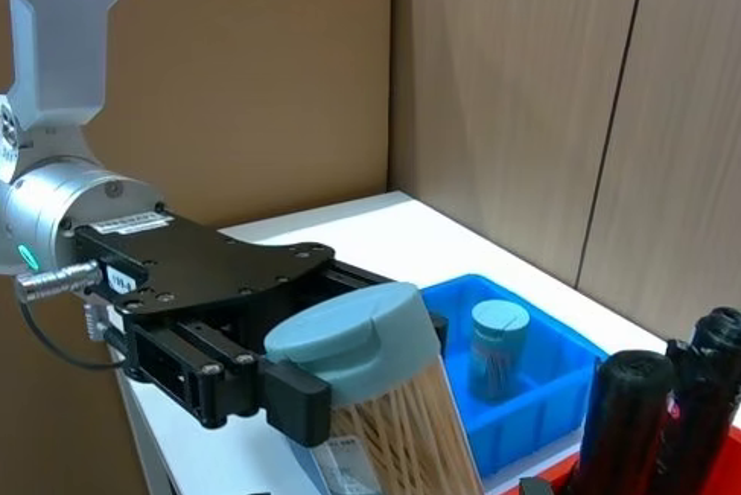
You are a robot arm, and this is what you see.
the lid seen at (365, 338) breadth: 3.8 cm
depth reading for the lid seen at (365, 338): 15.8 cm
